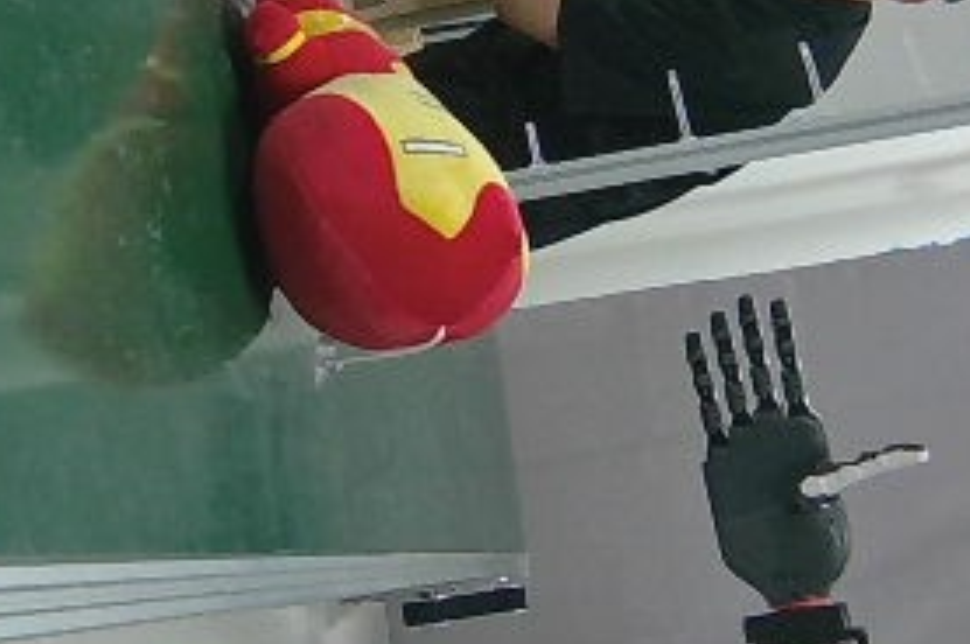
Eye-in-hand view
Q: will need to grip the plush at (x=393, y=239), how wide is it
Answer in centimetres.
A: Approx. 10.1 centimetres.
